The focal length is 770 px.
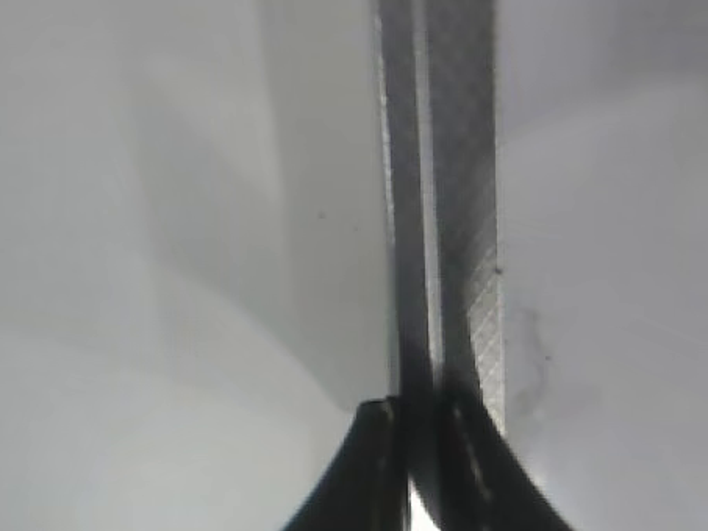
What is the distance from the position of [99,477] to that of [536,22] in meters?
0.11

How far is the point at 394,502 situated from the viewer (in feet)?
0.28

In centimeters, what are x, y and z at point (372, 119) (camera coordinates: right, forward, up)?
(0.3, 12.0, 2.3)

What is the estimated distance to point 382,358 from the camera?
132 mm

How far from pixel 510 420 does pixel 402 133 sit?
5.3 cm

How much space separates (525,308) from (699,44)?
4.9 centimetres

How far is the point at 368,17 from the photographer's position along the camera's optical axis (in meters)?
0.12

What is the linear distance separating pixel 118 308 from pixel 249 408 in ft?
0.09

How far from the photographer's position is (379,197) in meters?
0.12

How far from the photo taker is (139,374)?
0.14 metres

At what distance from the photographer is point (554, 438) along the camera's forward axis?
0.435 ft

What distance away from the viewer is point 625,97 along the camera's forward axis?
0.12m

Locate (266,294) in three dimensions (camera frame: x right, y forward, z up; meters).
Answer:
(-0.015, 0.131, -0.005)

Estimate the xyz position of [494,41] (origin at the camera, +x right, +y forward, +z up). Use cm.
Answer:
(2.1, 11.2, 3.3)

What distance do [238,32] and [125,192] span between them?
0.103ft

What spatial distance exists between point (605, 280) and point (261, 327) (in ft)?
0.19

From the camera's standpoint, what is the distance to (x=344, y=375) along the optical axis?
0.440 ft

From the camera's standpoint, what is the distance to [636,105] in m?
0.12
